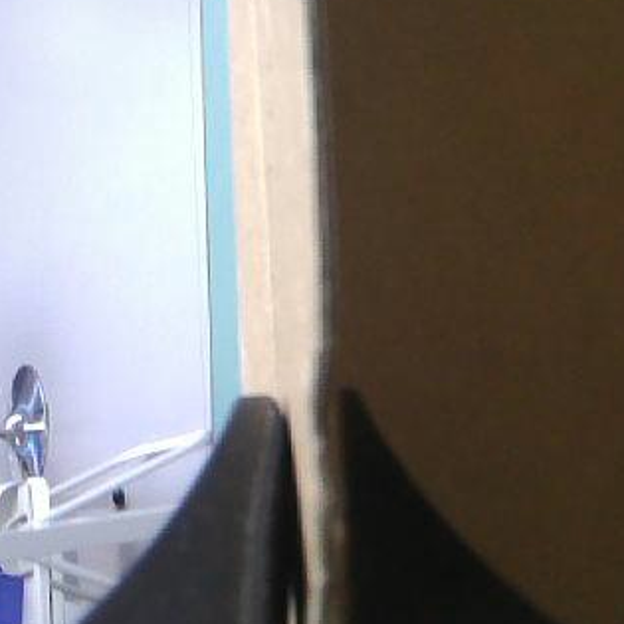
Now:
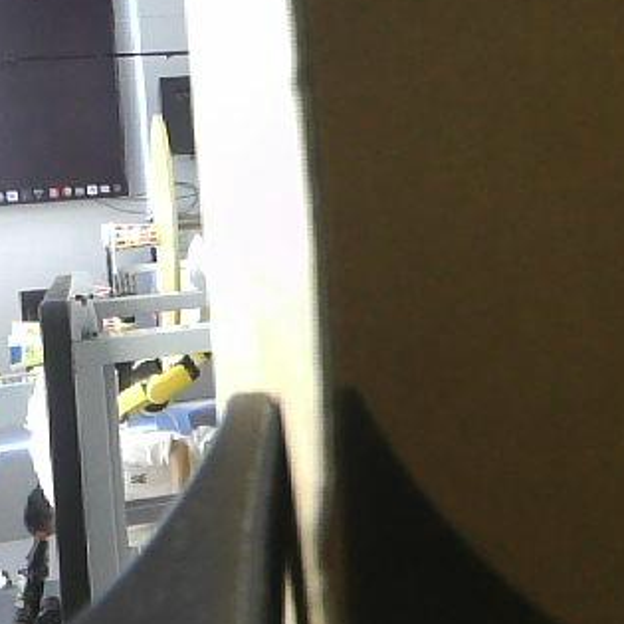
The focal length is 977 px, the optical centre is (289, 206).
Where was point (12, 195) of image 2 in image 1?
out of view
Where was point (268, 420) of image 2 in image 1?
on the gripper
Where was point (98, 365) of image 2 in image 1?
out of view
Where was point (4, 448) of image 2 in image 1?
out of view
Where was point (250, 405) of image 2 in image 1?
on the gripper
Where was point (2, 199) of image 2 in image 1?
out of view
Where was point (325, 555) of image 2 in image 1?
on the gripper
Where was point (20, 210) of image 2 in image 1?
out of view
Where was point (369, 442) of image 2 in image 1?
on the gripper
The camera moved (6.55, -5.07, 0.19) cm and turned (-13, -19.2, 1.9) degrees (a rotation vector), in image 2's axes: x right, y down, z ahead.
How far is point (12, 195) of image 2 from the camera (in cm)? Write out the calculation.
Match in image 1: out of view, so can't triangulate
Depth: about 502.9 cm
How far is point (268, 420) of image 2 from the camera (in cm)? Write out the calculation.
Match in image 1: it moves with the camera, so can't triangulate
Depth: about 10.7 cm
